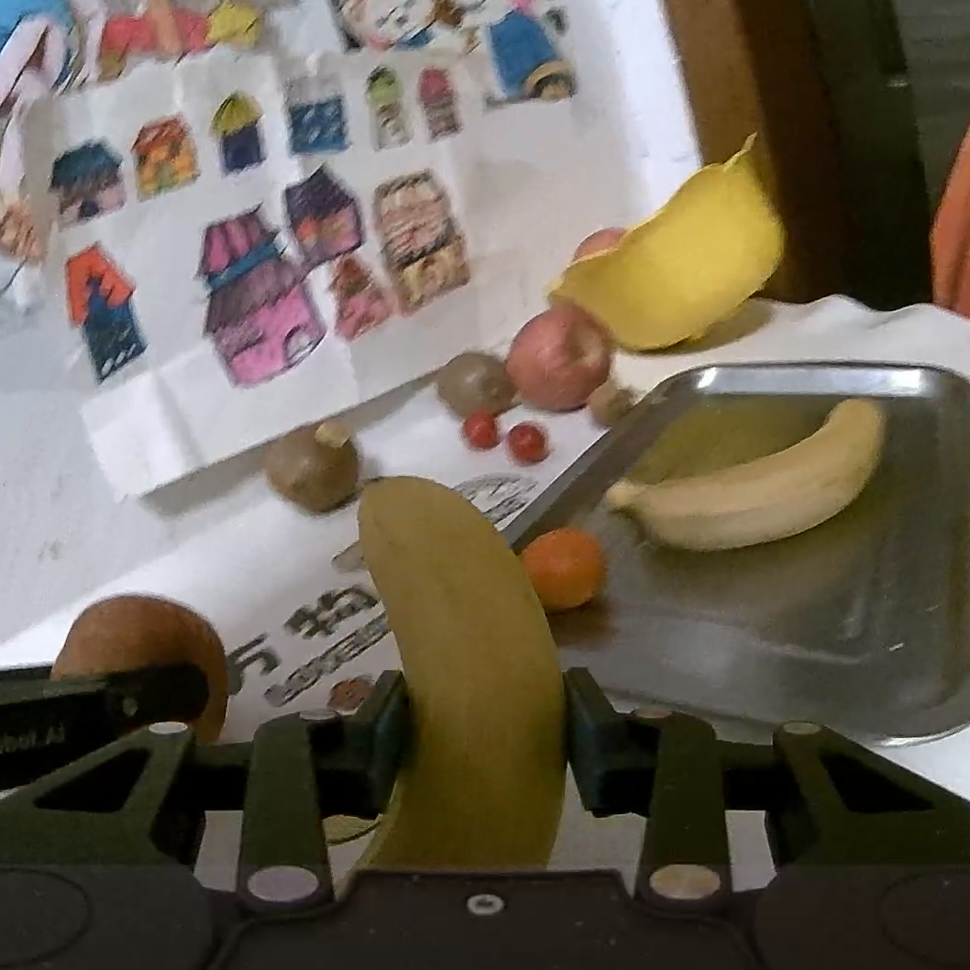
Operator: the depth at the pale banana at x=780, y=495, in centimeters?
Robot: 26 centimeters
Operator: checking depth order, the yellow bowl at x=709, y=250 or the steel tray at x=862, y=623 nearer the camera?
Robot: the steel tray
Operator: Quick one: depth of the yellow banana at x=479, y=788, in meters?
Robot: 0.11 meters
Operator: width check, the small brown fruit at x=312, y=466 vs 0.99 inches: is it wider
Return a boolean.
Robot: true
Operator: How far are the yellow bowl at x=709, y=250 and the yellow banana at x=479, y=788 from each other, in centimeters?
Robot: 44 centimeters
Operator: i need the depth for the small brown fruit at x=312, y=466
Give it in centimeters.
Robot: 39 centimeters
